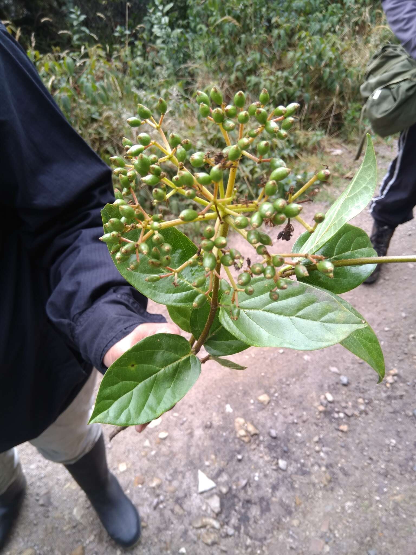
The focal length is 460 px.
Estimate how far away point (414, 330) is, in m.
1.87
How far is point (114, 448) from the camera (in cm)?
162.1
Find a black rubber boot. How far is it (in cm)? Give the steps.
Location: (107, 496)
Edges: (85, 455), (133, 545)
Span in pixels = √((133 - 85)² + (545 - 455)²) = 102 px
Real span ≈ 31.0 cm
Distance from the camera = focal length × real span / span in pixels = 460 × 31.0 / 102 = 139.8 cm
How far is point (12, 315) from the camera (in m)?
0.96
